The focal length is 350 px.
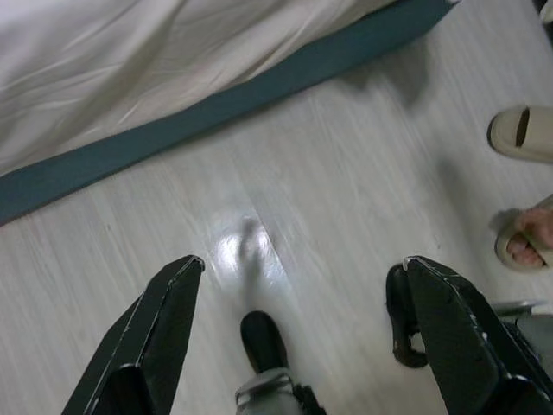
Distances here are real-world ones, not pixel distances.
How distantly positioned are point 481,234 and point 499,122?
9.46 inches

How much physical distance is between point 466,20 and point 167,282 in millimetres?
941

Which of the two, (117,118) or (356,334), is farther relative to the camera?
(356,334)

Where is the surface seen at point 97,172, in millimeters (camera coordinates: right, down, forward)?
(-334, -64, 648)

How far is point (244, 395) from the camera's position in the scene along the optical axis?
0.44m

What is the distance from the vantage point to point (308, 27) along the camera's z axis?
410 mm

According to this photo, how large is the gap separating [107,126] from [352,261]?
1.616 feet

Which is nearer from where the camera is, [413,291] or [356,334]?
[413,291]

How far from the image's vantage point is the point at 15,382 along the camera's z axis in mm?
646

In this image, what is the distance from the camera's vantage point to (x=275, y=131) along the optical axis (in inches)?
28.46

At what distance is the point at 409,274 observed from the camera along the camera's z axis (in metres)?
0.11

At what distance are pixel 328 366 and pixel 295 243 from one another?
0.799 ft

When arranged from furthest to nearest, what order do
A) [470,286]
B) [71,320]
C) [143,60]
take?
[71,320]
[143,60]
[470,286]

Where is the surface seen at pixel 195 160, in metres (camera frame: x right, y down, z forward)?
(-0.166, -0.093, 0.706)

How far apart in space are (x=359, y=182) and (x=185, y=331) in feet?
2.16

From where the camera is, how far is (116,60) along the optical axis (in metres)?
0.35

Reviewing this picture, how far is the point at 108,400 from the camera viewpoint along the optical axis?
0.06 meters

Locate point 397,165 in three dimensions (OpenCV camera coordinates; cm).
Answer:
(24.5, -8.6, 73.0)

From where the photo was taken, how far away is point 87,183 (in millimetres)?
677

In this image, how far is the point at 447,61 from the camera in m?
0.77

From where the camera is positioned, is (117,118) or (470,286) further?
(117,118)

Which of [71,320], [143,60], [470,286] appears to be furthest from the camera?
[71,320]

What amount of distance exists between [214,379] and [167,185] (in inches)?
14.94
